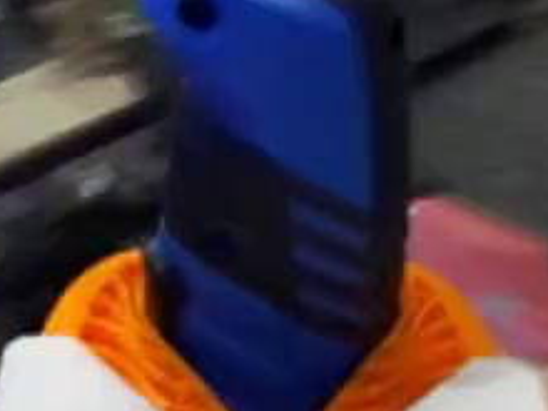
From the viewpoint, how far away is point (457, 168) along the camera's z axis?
10.150ft

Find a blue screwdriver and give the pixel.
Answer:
(282, 183)

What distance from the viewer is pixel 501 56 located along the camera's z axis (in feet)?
12.779

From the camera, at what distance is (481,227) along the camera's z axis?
0.789 metres

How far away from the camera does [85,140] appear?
6.803 feet

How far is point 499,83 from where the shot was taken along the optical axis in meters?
3.653

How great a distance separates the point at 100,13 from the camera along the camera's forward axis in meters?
2.307
